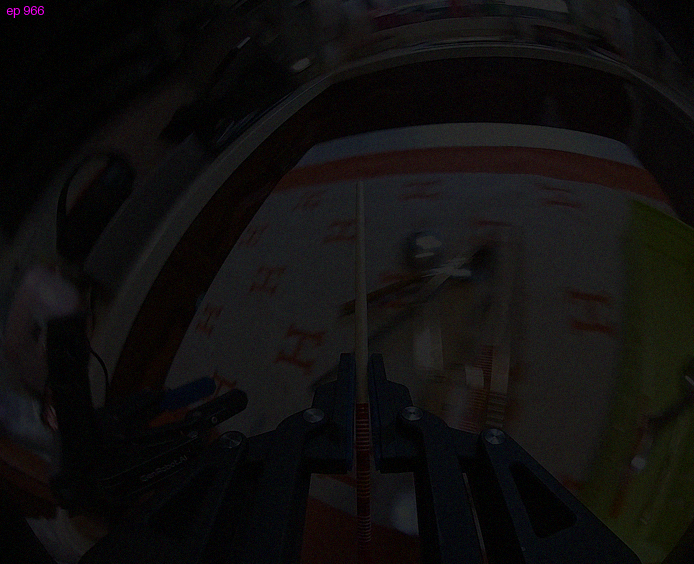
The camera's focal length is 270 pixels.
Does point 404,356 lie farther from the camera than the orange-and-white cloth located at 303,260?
No.
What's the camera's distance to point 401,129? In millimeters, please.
428
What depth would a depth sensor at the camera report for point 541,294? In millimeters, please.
182
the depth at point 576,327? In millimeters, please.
156
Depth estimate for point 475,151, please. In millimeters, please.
311
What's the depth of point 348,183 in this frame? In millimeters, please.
369
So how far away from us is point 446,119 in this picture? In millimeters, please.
728
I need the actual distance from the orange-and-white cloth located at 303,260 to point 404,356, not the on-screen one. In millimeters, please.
173
